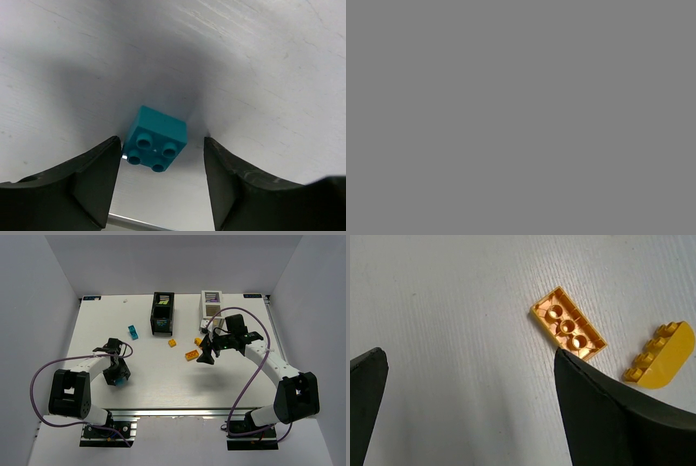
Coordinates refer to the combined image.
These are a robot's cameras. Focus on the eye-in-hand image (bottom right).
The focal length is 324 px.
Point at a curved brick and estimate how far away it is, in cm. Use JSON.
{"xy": [662, 355], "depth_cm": 25.1}
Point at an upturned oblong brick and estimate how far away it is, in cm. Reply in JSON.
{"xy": [569, 323], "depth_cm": 27.7}
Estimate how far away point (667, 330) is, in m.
0.26
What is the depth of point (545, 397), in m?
0.28
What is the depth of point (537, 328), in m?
0.29
